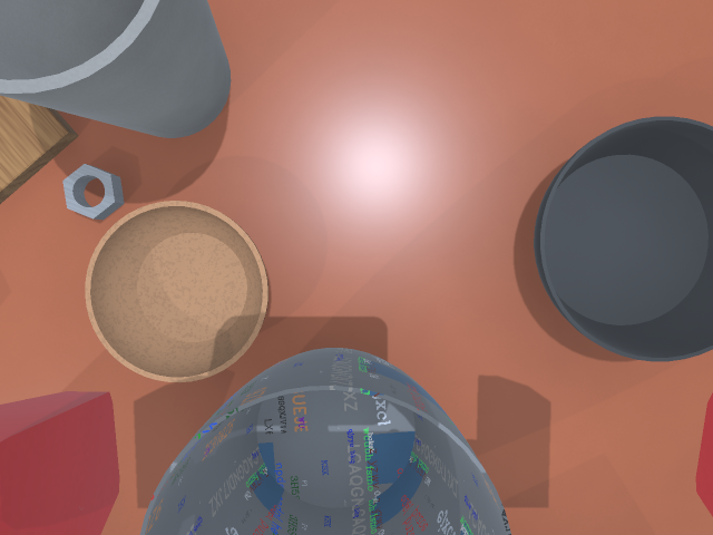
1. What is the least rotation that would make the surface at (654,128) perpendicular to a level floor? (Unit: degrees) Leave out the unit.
10
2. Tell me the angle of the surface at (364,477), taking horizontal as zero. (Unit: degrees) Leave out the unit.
0
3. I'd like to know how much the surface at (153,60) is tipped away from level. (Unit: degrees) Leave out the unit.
85
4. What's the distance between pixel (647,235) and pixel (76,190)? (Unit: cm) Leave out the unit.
23
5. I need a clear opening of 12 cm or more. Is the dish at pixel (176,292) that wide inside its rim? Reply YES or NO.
NO.
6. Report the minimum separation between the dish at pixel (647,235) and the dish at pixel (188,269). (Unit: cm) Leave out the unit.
10
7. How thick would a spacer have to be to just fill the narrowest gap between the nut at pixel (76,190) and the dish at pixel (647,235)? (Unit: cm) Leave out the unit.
17
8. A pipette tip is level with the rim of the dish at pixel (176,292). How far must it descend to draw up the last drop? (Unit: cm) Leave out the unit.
2
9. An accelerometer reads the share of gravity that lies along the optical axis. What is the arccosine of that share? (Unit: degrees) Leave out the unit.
3
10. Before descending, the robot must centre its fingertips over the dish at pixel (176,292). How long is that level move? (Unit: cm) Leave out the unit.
8
